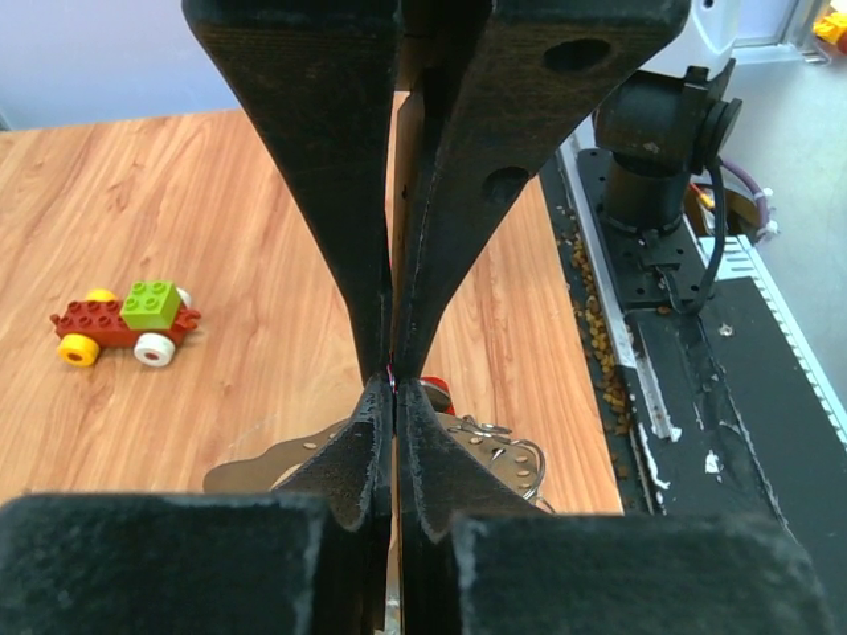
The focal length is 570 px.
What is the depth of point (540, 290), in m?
0.453
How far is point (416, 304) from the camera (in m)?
0.126
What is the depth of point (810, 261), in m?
0.443
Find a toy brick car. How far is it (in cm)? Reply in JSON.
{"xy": [144, 323], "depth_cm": 42.3}
